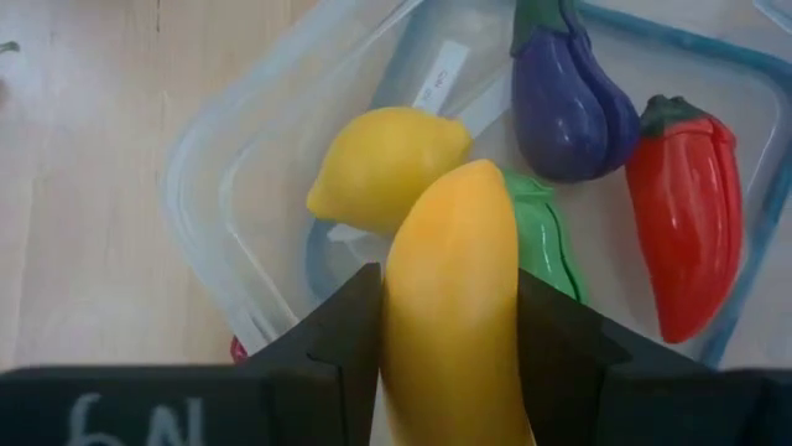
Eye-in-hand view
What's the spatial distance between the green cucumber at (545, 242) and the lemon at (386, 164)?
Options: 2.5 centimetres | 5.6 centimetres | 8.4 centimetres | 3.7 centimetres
5.6 centimetres

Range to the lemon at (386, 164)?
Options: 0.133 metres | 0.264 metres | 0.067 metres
0.133 metres

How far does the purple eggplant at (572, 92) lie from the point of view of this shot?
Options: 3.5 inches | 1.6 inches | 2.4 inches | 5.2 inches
5.2 inches

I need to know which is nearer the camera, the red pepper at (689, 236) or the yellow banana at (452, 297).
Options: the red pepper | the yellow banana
the yellow banana

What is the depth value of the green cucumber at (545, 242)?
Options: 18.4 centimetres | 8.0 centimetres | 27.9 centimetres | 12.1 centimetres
12.1 centimetres

